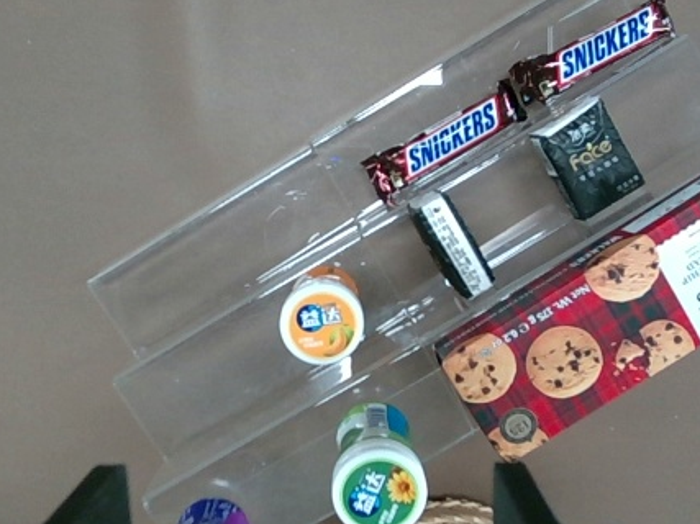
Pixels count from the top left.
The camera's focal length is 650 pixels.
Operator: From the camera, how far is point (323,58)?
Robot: Roughly 554 millimeters from the viewpoint.
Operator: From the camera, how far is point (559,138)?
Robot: Roughly 444 millimeters from the viewpoint.
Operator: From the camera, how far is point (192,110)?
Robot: Roughly 559 millimeters from the viewpoint.
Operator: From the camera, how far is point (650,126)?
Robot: Roughly 556 millimeters from the viewpoint.
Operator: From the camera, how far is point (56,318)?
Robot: Roughly 585 millimeters from the viewpoint.
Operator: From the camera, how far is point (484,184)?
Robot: Roughly 572 millimeters from the viewpoint.
